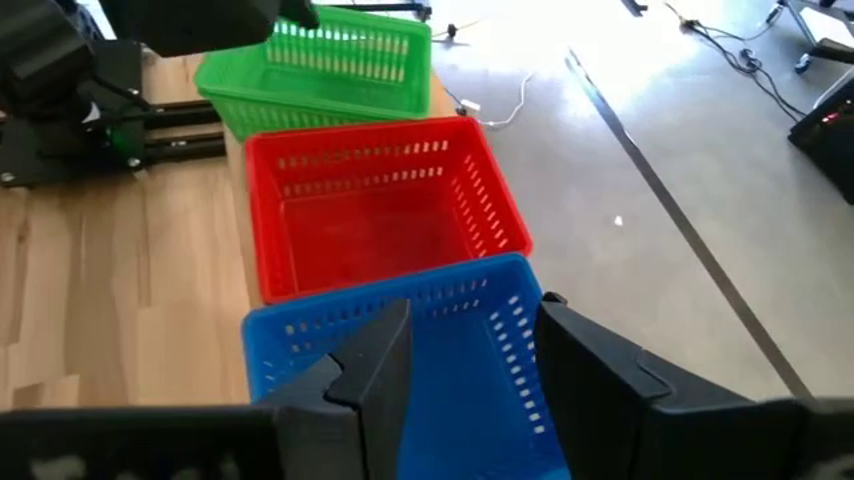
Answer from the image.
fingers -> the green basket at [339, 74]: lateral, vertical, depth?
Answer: 11.1cm to the left, 6.0cm up, 37.3cm forward
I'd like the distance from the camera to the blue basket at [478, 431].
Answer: 25.5cm
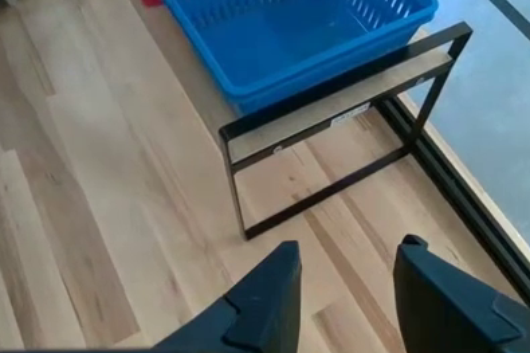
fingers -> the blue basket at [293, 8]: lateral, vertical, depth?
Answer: 2.7cm to the left, 6.5cm up, 28.5cm forward
